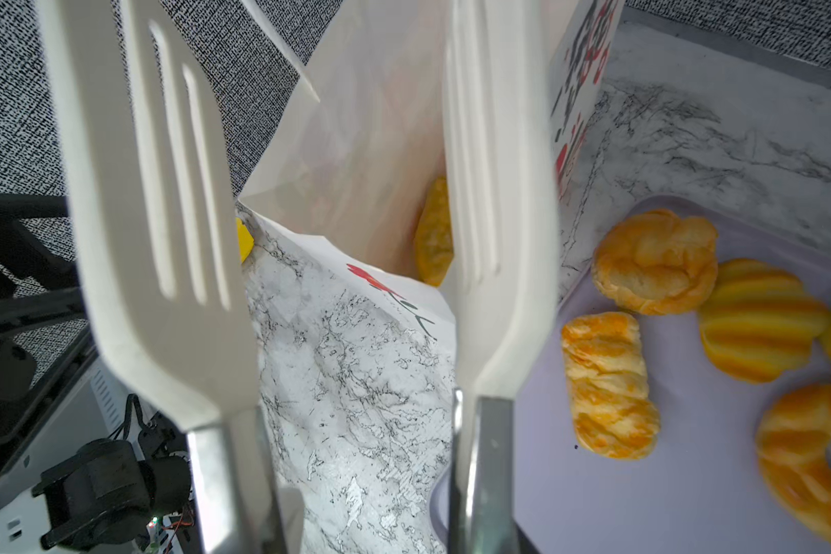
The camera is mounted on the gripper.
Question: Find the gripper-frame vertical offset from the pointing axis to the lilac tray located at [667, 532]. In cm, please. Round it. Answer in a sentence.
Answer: For the arm to point straight at the lilac tray located at [667, 532], its up/down shift in the end effector's frame is 19 cm down.

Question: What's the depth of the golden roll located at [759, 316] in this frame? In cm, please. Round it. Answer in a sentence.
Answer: The range from the camera to the golden roll located at [759, 316] is 26 cm.

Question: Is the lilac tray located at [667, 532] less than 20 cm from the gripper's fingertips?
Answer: no

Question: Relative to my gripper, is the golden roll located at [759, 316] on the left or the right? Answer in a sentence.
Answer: Relative to the gripper, the golden roll located at [759, 316] is on the right.

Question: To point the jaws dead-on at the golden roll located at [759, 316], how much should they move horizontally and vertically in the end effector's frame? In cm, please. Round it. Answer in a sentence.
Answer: Aligning the claw with the golden roll located at [759, 316] in the tool frame takes 29 cm to the right and 4 cm down.

